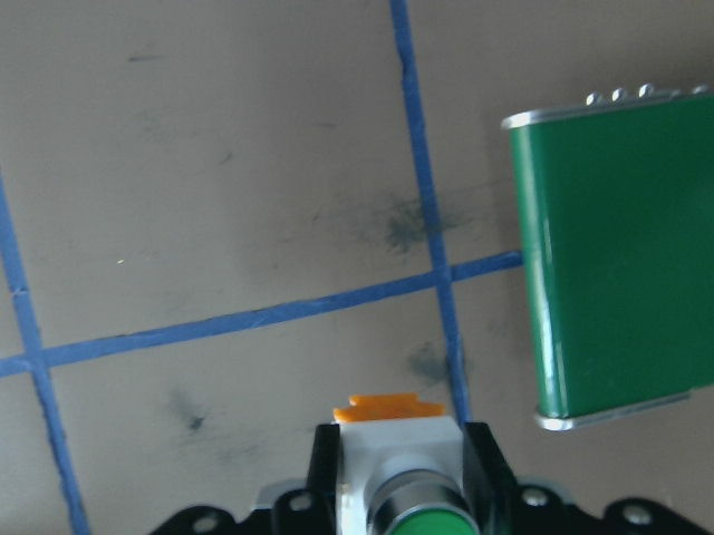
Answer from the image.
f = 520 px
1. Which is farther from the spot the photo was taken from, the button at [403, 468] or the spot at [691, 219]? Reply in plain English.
The spot at [691, 219], by depth.
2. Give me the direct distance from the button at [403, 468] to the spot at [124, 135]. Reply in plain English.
Approximately 25 cm.
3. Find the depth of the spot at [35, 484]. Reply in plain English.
About 31 cm.
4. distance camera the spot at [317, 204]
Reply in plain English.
It's roughly 31 cm from the lens.
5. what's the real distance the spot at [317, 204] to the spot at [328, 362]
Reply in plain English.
I get 10 cm.
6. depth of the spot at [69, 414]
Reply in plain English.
That's 30 cm.
